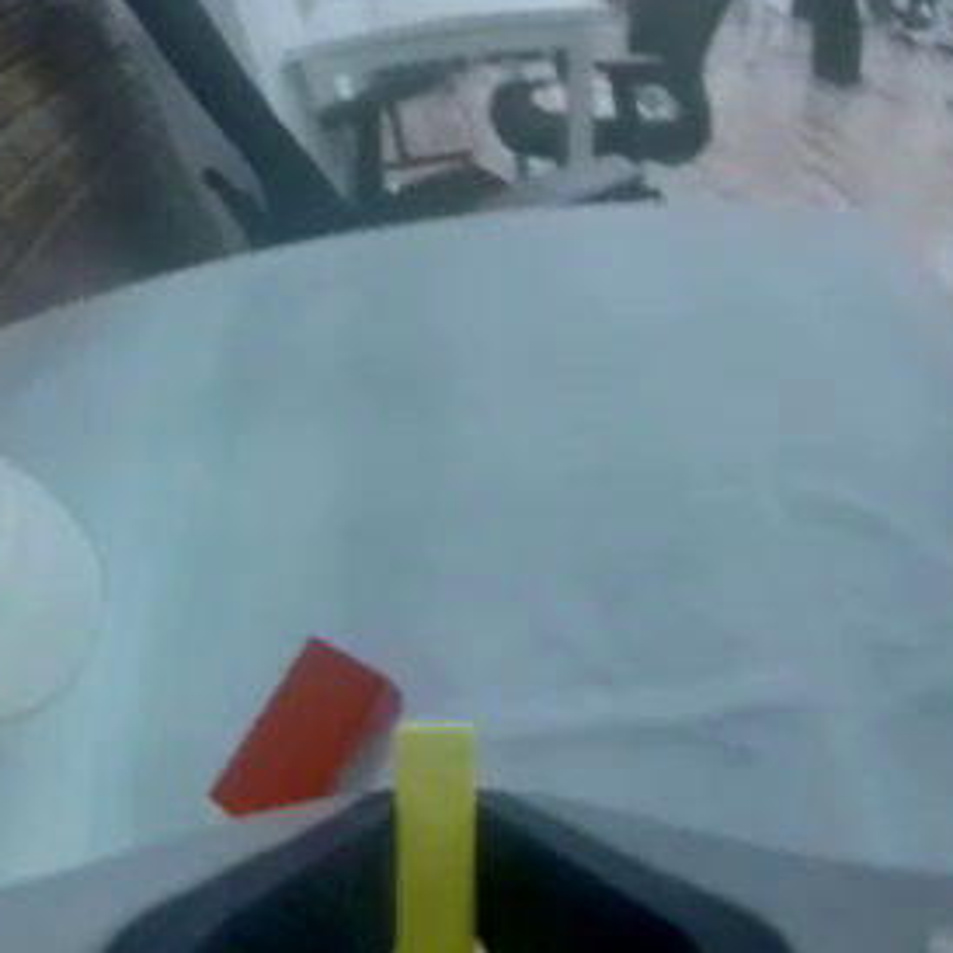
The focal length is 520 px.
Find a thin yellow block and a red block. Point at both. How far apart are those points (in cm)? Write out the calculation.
Thin yellow block: pixel (439, 885), depth ≈ 9.6 cm
Red block: pixel (307, 725), depth ≈ 15.5 cm
Gap in the image plane ≈ 4.0 cm
Depth gap = 15.5 − 9.6 = 5.9 cm
Distance = √(gap in the image plane² + depth gap²) = √(4.0² + 5.9²) = 7.1 cm
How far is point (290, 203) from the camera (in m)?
0.526
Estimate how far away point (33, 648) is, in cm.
18.1
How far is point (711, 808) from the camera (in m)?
0.147
